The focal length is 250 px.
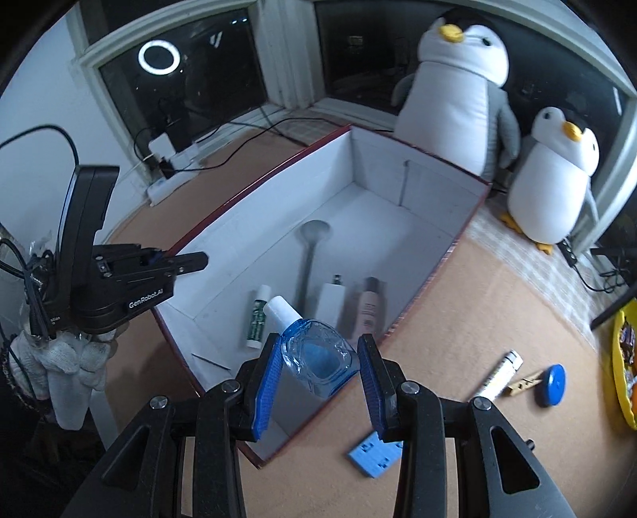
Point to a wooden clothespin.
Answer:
[526, 385]

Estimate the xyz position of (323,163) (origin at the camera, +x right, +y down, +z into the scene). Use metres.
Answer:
(0.005, -0.141, 0.283)

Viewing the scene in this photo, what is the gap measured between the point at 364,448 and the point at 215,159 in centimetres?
55.7

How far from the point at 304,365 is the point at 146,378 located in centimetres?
25.8

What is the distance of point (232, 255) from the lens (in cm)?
26.4

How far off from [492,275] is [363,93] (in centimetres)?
50.0

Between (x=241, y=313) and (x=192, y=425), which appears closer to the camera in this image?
(x=192, y=425)

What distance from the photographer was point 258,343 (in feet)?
0.775

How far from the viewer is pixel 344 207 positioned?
0.330 metres

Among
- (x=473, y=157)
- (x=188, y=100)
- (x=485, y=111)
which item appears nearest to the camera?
(x=485, y=111)

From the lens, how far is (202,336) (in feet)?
0.816

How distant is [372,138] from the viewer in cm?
26.6

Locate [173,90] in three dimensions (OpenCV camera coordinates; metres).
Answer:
(-0.304, -0.388, 0.330)

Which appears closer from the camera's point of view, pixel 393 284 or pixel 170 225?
pixel 393 284

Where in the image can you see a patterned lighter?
(498, 375)

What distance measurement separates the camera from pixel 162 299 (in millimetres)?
156

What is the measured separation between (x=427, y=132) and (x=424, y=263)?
7.37 inches

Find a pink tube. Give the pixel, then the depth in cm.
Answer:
(370, 307), 23.5 cm

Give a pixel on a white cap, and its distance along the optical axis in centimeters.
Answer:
(282,312), 12.7 centimeters

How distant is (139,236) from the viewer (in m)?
0.366

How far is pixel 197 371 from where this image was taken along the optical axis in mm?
152

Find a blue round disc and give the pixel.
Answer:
(553, 385)
